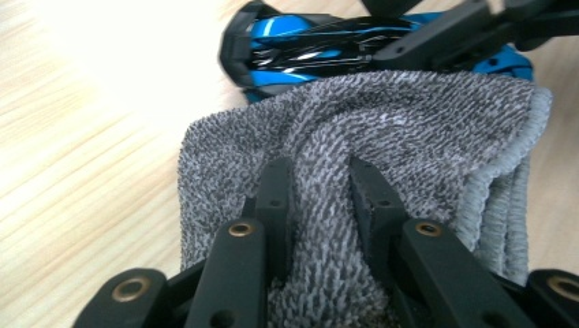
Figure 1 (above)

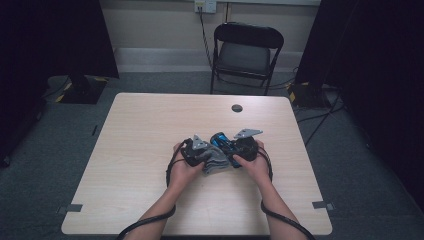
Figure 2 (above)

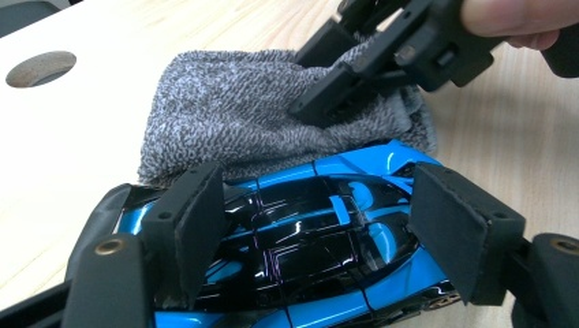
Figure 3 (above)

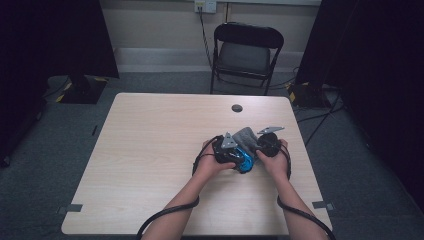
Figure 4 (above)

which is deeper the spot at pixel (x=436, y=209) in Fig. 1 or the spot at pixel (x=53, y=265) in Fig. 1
Of the spot at pixel (x=436, y=209) in Fig. 1 and the spot at pixel (x=53, y=265) in Fig. 1, the one sitting further away is the spot at pixel (x=53, y=265) in Fig. 1.
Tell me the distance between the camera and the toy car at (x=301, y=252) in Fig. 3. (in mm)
The range from the camera to the toy car at (x=301, y=252) in Fig. 3 is 86 mm.
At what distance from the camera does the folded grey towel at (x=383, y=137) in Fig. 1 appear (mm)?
From the look of it, the folded grey towel at (x=383, y=137) in Fig. 1 is 94 mm from the camera.
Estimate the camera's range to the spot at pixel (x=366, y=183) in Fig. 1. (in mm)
From where the picture was taken, the spot at pixel (x=366, y=183) in Fig. 1 is about 79 mm away.
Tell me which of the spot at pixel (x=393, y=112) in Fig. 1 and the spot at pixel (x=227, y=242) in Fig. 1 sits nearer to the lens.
For the spot at pixel (x=393, y=112) in Fig. 1 versus the spot at pixel (x=227, y=242) in Fig. 1, closer to the camera is the spot at pixel (x=227, y=242) in Fig. 1.
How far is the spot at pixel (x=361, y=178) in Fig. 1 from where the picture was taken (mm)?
The distance from the camera to the spot at pixel (x=361, y=178) in Fig. 1 is 81 mm.
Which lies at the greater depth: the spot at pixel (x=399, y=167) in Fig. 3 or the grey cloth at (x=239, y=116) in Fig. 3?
Looking at the spot at pixel (x=399, y=167) in Fig. 3 and the grey cloth at (x=239, y=116) in Fig. 3, the one further back is the grey cloth at (x=239, y=116) in Fig. 3.
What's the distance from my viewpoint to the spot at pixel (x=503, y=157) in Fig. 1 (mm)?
The depth of the spot at pixel (x=503, y=157) in Fig. 1 is 84 mm.
